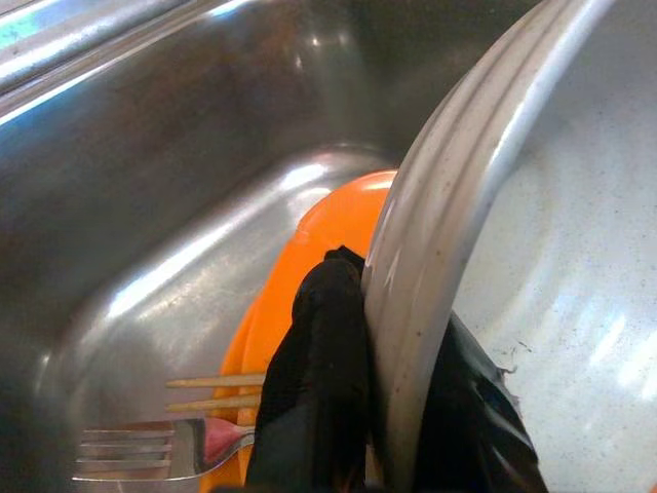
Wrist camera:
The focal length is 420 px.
> Checking: how far is the point at (x=520, y=296) from the point at (x=435, y=47), in mm? No need to be exact.
177
> How far back from the lens is the point at (x=54, y=123), in mm? No need to be exact.
247
> What's the depth to the point at (x=435, y=47), in mm? No need to be exact.
257
> I need the depth offset of the point at (x=149, y=217) relative to the point at (x=576, y=399), please. Answer in mm. No need to be exact.
155
